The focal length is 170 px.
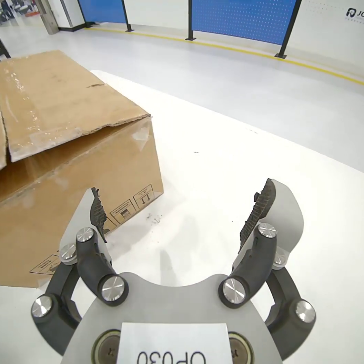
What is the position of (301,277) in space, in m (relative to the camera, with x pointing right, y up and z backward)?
(0.163, -0.132, -0.217)

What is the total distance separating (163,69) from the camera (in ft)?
6.63

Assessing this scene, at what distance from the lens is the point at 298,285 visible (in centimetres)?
21.3

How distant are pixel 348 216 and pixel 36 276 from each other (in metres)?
0.47

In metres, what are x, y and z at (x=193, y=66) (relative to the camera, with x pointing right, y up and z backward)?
(0.136, 1.464, -2.013)

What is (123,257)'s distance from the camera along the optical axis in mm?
247

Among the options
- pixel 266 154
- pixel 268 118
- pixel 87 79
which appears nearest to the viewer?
pixel 87 79

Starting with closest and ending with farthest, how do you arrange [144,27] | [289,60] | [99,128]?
[99,128]
[289,60]
[144,27]

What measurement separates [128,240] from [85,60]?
3.16m

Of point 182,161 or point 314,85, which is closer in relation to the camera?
point 182,161

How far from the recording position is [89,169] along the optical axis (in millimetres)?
163

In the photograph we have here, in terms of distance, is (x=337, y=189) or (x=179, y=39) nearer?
(x=337, y=189)

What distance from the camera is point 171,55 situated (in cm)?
222.5

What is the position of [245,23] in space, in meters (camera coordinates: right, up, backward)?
(0.865, 2.154, -2.031)

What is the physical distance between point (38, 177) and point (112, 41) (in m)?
3.71

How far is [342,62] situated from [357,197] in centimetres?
270.0

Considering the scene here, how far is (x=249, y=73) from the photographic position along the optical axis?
1.87m

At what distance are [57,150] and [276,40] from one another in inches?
116.39

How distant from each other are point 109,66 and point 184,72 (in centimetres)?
107.3

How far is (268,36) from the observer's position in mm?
2006

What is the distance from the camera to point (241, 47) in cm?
230.4

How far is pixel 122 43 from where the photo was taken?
8.580 feet

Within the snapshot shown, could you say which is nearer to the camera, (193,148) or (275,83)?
(193,148)
